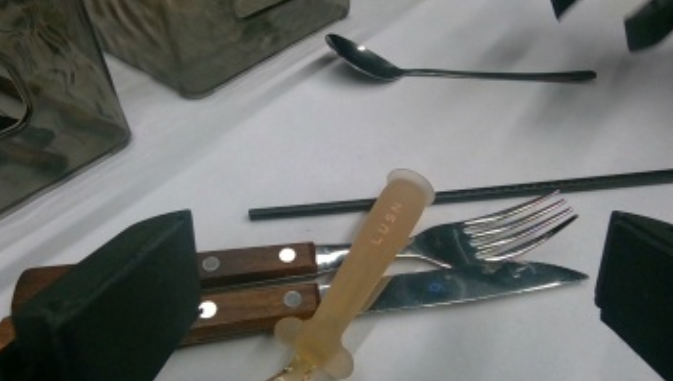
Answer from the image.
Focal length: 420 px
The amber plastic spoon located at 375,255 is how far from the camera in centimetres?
Estimated at 14.6 centimetres.
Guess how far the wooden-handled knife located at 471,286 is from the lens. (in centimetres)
15.4 centimetres or so.
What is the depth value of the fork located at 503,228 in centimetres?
It's roughly 17.9 centimetres from the lens.
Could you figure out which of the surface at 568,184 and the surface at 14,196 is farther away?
Farther: the surface at 568,184
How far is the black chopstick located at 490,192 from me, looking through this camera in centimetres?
19.2 centimetres, roughly.
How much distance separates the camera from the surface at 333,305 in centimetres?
About 13.5 centimetres.
